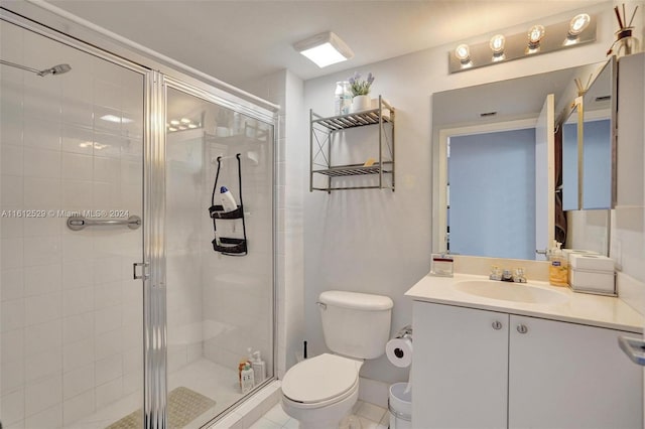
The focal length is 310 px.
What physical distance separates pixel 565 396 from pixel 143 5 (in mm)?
2412

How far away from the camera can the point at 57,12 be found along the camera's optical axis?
1.12 meters

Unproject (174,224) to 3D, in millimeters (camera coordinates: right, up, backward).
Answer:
(-814, -53, -1690)

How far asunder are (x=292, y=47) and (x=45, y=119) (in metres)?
1.30

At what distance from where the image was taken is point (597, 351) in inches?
40.6

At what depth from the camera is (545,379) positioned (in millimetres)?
1101

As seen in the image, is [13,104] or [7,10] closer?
[7,10]

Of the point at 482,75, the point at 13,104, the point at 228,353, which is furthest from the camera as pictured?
the point at 228,353

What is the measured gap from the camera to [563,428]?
107cm

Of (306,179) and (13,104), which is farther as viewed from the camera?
(306,179)

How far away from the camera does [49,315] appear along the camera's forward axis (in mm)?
1465

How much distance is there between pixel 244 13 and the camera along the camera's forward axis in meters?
1.54

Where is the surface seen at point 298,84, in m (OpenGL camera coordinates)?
(-0.17, 0.95, -2.24)

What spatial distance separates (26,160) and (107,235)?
18.1 inches

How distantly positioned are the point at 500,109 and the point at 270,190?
1.48 m

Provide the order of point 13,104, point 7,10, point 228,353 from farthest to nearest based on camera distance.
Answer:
point 228,353 → point 13,104 → point 7,10

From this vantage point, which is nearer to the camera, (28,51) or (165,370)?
(28,51)

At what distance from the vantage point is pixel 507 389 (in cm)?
116

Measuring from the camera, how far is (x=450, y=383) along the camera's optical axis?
4.13ft

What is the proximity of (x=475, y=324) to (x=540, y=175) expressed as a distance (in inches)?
34.8

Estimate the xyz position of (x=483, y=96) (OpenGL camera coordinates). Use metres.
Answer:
(0.89, 0.65, -1.69)

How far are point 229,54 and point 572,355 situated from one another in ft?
7.47

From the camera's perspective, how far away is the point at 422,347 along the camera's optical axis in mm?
1316
